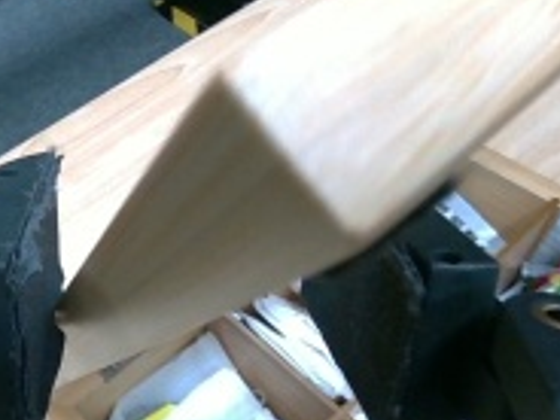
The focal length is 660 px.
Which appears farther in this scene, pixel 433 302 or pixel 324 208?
pixel 433 302

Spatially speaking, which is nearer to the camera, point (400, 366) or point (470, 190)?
point (400, 366)

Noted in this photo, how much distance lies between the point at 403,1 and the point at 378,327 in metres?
0.051

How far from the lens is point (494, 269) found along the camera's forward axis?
0.083m

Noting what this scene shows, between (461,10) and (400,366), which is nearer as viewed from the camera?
(461,10)

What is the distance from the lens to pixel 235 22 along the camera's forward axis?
0.518 meters

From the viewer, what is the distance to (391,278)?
8.8cm

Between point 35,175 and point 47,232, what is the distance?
10 millimetres

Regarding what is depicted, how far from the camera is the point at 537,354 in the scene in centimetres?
7.4

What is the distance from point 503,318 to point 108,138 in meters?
0.378

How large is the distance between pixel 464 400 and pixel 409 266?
0.019 metres

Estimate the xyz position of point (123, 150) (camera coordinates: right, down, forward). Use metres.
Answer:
(-0.102, -0.039, 0.421)

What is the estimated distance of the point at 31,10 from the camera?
1691mm

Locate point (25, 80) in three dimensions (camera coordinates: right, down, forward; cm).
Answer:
(-60.2, -31.1, 149.8)

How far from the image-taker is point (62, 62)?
154.8 cm

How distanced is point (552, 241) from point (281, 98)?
11.31 inches

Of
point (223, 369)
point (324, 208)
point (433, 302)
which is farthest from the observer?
point (223, 369)

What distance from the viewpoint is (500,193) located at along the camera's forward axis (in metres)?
0.323

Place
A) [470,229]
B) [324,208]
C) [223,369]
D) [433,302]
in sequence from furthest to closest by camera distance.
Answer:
[470,229] > [223,369] > [433,302] > [324,208]

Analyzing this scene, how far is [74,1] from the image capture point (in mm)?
1722

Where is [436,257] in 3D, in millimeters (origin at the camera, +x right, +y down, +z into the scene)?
(18, 6, 84)

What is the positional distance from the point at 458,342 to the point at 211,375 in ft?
0.637

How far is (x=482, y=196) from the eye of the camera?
1.087 ft
